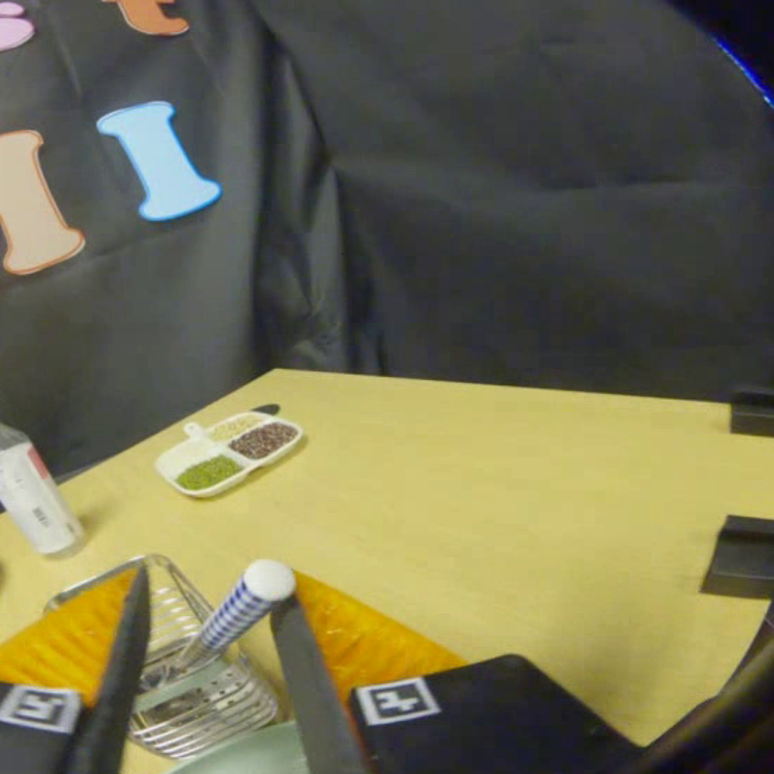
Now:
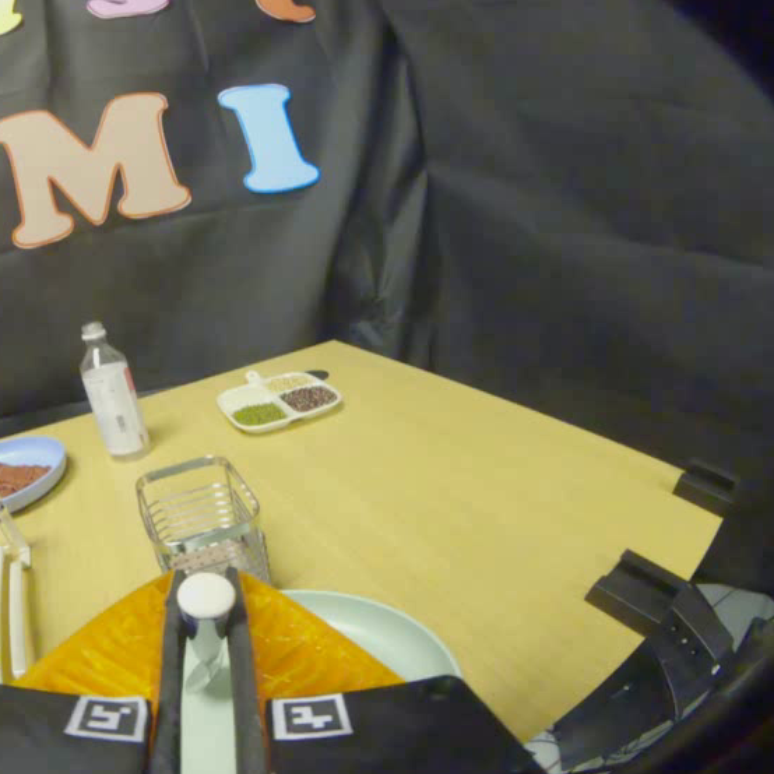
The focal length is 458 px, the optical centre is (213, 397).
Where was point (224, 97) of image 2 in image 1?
[103, 123]
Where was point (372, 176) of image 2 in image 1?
[277, 184]
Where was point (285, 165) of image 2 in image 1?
[181, 186]
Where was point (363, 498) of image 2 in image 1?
[378, 558]
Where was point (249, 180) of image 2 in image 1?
[145, 210]
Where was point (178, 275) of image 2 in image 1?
[84, 329]
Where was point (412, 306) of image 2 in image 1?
[351, 313]
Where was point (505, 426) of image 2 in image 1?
[515, 421]
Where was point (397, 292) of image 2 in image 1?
[331, 302]
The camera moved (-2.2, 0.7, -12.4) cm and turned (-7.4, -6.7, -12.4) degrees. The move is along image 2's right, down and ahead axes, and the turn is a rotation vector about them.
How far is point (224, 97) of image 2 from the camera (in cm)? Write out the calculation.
Match in image 1: (103, 123)
Lens distortion: too large to triangulate
Depth ~ 79.3 cm
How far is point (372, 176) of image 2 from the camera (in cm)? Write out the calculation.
Match in image 1: (277, 184)
Lens distortion: too large to triangulate
Depth ~ 92.4 cm
